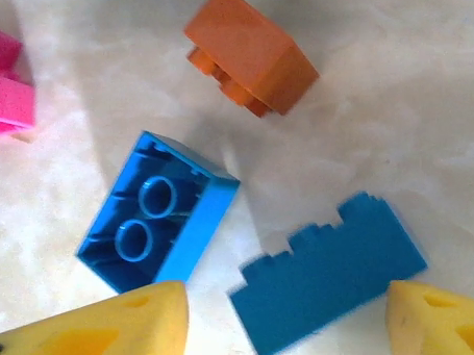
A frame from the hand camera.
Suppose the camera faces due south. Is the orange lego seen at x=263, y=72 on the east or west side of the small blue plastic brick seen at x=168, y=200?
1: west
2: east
1

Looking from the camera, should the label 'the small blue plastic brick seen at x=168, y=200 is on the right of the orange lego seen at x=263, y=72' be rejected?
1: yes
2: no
1

